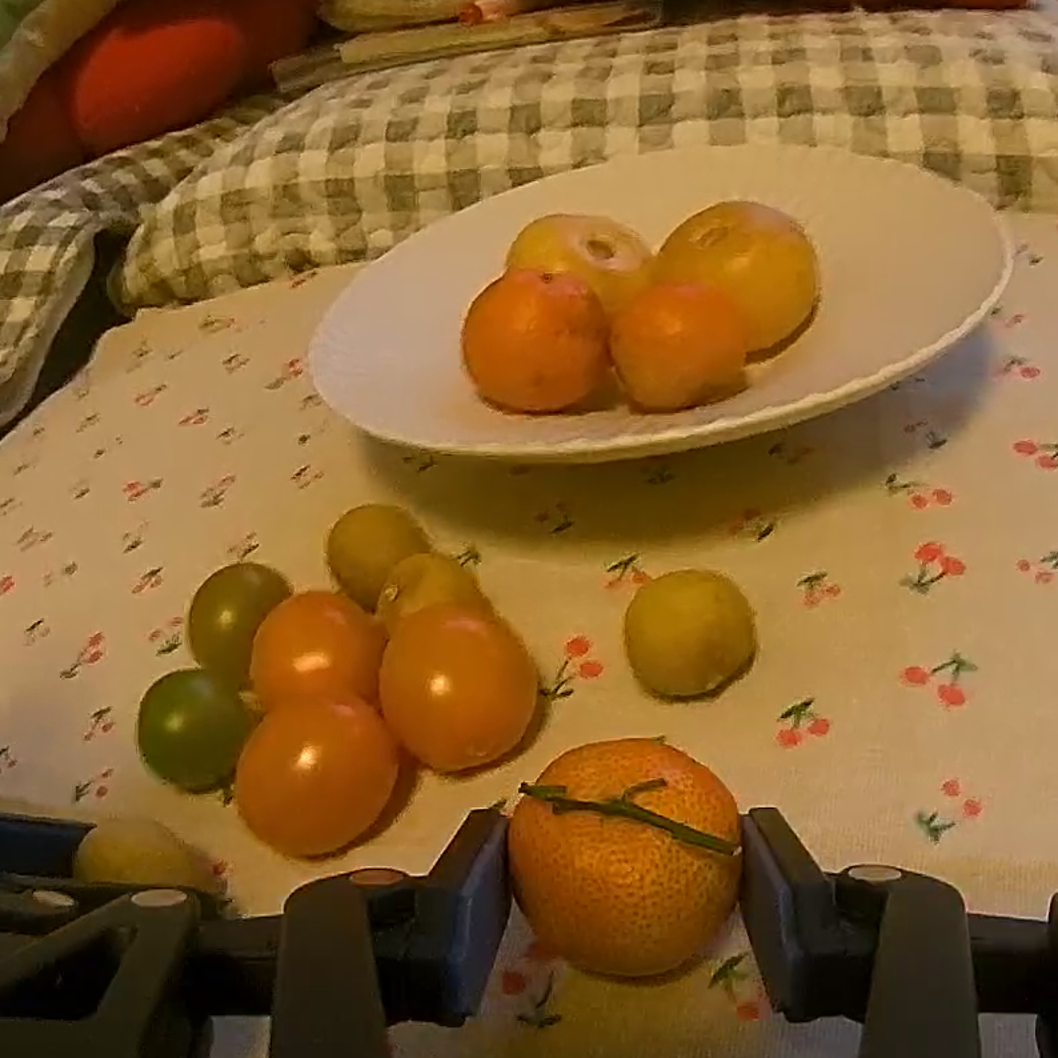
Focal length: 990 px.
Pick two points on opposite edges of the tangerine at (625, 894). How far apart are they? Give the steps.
Physical span: about 3.5 cm
Opposite edges: (625, 738), (625, 982)
Span in the image = 982 - 738 = 244 px
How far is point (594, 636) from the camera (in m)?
0.230
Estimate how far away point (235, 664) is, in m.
0.226
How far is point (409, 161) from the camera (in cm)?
41.6
